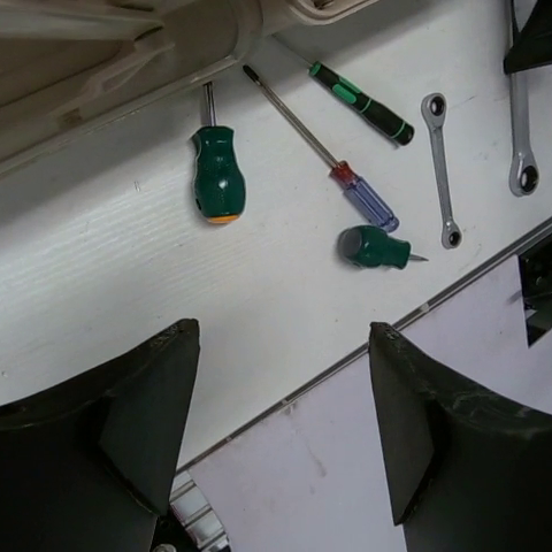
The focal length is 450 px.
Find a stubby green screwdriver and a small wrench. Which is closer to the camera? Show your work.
Stubby green screwdriver: at (219, 173), depth: about 28.8 cm
Small wrench: at (441, 173), depth: about 40.6 cm
Comparison: 28.8 < 40.6
Answer: stubby green screwdriver
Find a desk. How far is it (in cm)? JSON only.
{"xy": [112, 299], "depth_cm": 30.0}
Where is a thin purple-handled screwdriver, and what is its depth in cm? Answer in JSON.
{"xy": [367, 198], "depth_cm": 36.5}
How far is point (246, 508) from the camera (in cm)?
38.4
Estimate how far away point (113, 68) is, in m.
0.16
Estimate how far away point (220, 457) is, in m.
0.36
